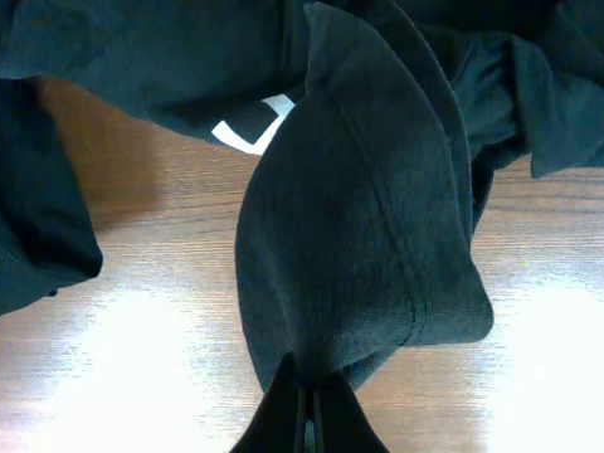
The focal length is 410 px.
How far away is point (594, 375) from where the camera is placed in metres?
0.318

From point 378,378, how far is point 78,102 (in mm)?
324

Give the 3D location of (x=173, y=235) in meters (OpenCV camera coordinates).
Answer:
(-0.103, 0.008, 0.332)

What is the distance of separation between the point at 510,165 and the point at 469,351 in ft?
0.501

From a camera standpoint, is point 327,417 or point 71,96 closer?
point 327,417

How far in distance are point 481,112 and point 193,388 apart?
33.2cm

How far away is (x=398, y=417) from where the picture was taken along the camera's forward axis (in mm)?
358

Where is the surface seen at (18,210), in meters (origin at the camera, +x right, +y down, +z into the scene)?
(-0.180, -0.010, 0.263)

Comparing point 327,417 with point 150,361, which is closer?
point 327,417

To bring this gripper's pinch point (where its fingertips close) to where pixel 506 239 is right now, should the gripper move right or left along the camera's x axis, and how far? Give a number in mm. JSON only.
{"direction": "right", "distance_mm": 147}

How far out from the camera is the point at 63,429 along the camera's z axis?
421 millimetres

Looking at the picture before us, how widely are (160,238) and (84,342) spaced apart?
13.8cm

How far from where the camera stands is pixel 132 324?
36.6cm

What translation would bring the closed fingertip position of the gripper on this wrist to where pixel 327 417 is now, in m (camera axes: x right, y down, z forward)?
(0.002, -0.004, -0.031)

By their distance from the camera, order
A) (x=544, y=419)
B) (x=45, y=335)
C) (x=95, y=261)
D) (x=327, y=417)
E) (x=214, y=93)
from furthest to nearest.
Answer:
1. (x=45, y=335)
2. (x=544, y=419)
3. (x=95, y=261)
4. (x=214, y=93)
5. (x=327, y=417)

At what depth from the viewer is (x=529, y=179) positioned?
0.910ft

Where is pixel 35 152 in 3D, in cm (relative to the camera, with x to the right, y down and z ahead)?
(-17.3, -4.8, 26.9)

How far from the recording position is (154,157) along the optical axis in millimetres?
313

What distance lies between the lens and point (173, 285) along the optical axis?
13.64 inches

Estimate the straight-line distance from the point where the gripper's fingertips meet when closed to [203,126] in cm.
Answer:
21.6

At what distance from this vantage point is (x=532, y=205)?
11.14 inches

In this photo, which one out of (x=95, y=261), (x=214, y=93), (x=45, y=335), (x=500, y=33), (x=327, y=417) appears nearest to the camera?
(x=327, y=417)

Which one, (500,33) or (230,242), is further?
(230,242)

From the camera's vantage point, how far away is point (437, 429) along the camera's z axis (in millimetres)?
356

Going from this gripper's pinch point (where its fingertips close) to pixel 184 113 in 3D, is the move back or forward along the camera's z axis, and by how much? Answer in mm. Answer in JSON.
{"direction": "forward", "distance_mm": 178}

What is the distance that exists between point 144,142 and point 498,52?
0.819 feet

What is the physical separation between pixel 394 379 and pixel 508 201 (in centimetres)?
17.4
